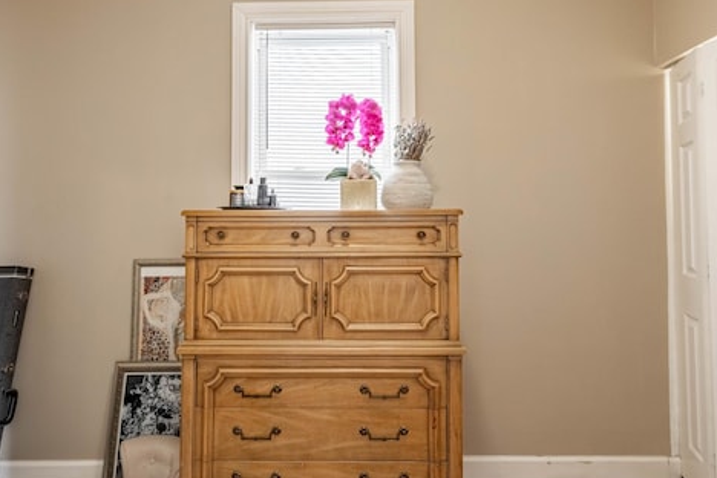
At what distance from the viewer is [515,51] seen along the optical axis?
8.72ft

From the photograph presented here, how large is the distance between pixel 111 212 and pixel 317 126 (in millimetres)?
1251

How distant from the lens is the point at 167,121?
271 cm

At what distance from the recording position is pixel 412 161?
2.14 meters

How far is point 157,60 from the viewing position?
273 centimetres

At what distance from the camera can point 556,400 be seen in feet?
8.23

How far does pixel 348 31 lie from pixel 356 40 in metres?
0.06

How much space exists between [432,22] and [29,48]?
227 centimetres

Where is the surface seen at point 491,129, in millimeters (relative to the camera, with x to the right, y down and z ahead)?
(745, -608, 2631)

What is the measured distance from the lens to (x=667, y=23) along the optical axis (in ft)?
8.32

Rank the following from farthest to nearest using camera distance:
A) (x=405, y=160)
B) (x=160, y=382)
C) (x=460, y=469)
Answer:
(x=160, y=382)
(x=405, y=160)
(x=460, y=469)

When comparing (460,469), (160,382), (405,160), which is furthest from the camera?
(160,382)

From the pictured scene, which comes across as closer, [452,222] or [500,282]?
[452,222]

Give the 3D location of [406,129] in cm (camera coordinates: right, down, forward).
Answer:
(23, -50, 220)

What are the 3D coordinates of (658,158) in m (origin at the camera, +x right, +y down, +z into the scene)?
(1.67, -0.45, 2.58)

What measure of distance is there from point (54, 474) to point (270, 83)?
2.48 metres

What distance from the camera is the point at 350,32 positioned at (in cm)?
273

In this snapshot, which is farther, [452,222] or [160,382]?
[160,382]

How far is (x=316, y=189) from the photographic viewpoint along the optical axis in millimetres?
2712

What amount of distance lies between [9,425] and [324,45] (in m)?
2.74

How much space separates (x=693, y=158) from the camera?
2.35 metres

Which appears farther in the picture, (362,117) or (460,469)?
(362,117)

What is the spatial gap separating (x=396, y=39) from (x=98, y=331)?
232 cm
